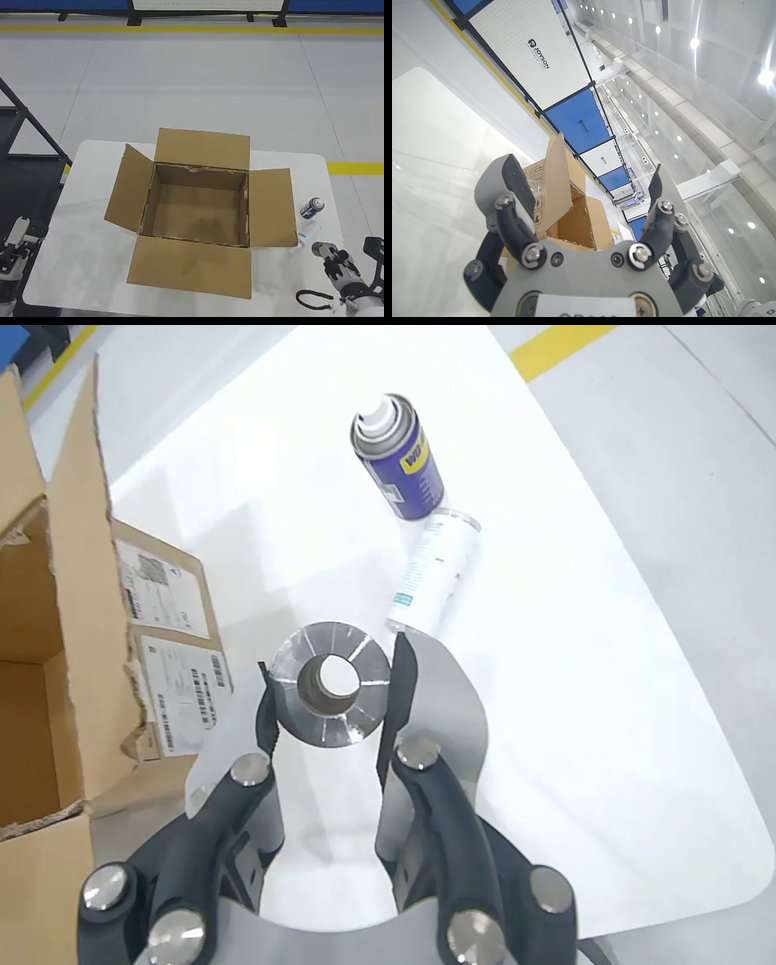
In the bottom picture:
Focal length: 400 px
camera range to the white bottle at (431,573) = 28.8 centimeters
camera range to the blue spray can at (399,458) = 25.7 centimeters
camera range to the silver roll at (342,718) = 11.7 centimeters
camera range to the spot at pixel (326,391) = 39.0 centimeters
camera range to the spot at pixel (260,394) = 42.1 centimeters
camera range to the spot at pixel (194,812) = 7.9 centimeters
